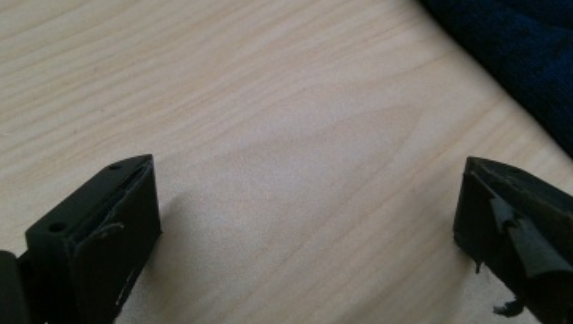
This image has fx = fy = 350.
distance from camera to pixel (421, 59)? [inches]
5.1 in

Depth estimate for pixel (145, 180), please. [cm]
8.1 cm

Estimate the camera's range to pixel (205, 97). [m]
0.120 m

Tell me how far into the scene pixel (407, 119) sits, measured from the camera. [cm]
11.7 cm

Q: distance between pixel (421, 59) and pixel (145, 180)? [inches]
4.2 in

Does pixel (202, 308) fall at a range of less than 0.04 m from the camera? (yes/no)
no

